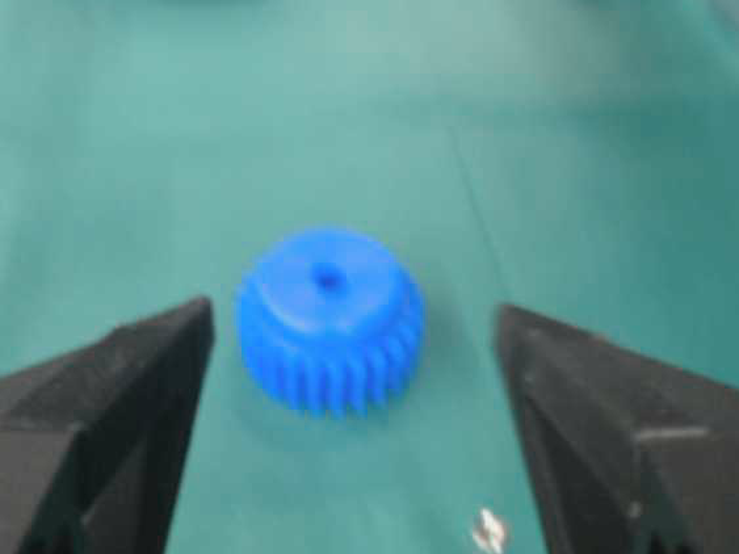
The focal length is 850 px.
Find the distance between the spot at (437, 118) and the camera. Answer in cm.
50.8 centimetres

How far does the spot at (344, 352) sit from the spot at (366, 553)? Answer in cm.
7.8 centimetres

Is the spot at (298, 445) out past 10 centimetres from the camera? True or false?
true

Can you tell if the spot at (499, 503) is more than 21 centimetres away from the camera? True or false?
true

Let me check the distance from the spot at (298, 445) to the spot at (24, 229). Answer in cm.
19.4 centimetres

Straight-line distance, the spot at (437, 118) to the spot at (499, 503)? Answer in cm.
25.5 centimetres

For this image, determine the depth of the spot at (344, 352). Answer in cm.
34.1 centimetres

i need the depth for the spot at (366, 553)
Answer in cm.
31.3 centimetres

